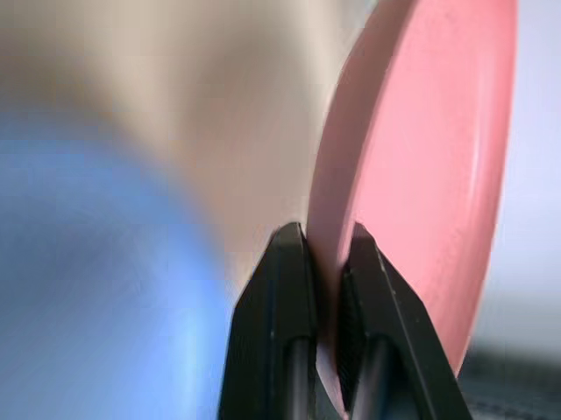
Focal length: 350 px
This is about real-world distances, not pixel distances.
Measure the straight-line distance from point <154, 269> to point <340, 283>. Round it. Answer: About 5 in.
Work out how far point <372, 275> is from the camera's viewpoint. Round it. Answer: It's roughly 3 in from the lens.
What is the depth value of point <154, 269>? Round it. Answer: It's about 6 in away.
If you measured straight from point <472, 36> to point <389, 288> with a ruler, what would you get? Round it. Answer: 6 in or so.
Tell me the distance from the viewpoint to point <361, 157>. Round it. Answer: Roughly 3 in from the viewpoint.
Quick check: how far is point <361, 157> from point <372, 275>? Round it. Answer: They're about 1 in apart.
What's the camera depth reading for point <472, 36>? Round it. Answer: The camera is 6 in from point <472, 36>.
